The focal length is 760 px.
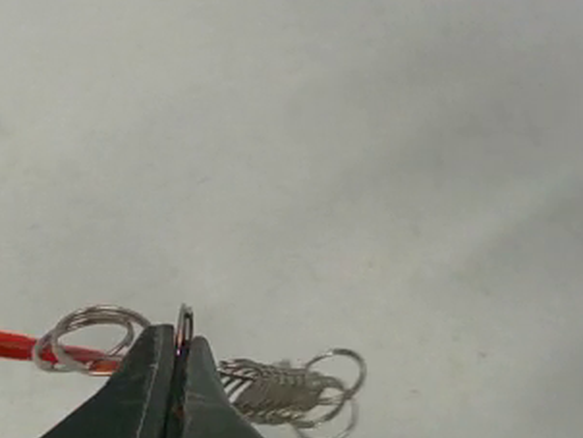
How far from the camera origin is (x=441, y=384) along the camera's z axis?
1.427ft

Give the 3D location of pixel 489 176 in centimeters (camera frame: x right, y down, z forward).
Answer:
(12.5, -2.6, 50.6)

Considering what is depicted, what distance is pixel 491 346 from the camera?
45.5 centimetres

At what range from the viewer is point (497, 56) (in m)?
0.551

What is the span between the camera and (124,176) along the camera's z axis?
43.3 centimetres

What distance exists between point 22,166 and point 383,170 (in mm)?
219

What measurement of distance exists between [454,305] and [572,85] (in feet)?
0.657

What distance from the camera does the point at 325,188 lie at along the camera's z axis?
468mm

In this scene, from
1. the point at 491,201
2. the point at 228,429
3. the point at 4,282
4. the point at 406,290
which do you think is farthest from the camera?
the point at 491,201

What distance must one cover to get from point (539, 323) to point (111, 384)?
403 mm

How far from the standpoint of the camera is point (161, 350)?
12.7 cm

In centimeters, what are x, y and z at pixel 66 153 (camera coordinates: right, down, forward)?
(-13.0, -3.8, 42.9)

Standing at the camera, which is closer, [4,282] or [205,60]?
[4,282]

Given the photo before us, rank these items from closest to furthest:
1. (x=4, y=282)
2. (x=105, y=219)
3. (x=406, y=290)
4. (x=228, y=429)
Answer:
(x=228, y=429), (x=4, y=282), (x=105, y=219), (x=406, y=290)

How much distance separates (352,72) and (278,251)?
5.57 inches

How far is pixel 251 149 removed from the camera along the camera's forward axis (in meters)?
0.464

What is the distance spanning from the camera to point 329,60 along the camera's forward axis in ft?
1.670

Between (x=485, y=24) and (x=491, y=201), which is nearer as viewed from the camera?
(x=491, y=201)

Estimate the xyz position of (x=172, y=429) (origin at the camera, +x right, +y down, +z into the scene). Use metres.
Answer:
(-0.015, 0.027, 0.094)

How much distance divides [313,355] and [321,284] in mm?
43

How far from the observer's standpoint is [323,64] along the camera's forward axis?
50.6cm

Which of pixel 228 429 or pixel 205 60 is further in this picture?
pixel 205 60

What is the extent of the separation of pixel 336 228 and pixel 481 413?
133mm
